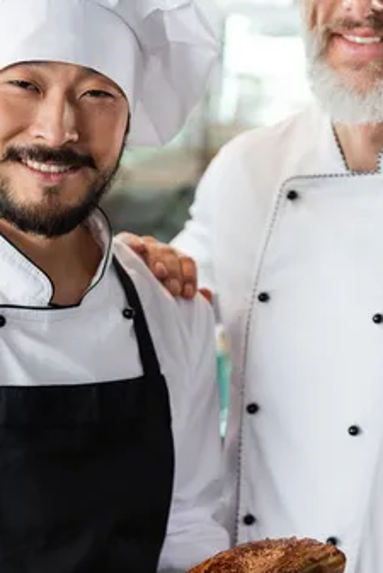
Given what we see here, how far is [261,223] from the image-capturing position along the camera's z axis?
2414 mm

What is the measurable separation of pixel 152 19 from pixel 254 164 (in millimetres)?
466

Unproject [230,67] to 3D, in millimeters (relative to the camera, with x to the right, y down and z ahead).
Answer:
(114, -634, 3960)

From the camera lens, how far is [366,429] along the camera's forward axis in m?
2.16

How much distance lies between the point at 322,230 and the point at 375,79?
265 mm

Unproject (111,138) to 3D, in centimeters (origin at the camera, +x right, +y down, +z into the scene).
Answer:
(-11, -21, 197)

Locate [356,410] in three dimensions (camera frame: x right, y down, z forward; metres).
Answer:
(0.27, 0.20, 2.18)

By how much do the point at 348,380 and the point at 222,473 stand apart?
0.88 feet

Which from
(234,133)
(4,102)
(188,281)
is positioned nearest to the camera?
(4,102)

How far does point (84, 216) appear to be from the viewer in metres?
1.98

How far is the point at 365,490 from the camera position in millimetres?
2164

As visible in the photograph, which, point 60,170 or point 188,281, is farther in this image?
point 188,281

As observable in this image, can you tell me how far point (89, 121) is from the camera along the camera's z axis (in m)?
1.94

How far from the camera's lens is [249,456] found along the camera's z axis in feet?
7.51

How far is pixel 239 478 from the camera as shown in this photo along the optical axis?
231cm

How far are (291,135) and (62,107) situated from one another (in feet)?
2.26

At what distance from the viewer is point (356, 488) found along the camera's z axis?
217 cm

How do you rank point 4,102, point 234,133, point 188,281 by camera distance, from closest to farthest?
point 4,102 < point 188,281 < point 234,133

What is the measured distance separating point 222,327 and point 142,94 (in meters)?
0.47

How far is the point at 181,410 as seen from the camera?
2.15 meters

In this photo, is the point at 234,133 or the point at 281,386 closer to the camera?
the point at 281,386

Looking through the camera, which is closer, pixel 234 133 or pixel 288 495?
pixel 288 495

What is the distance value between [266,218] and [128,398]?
0.52m
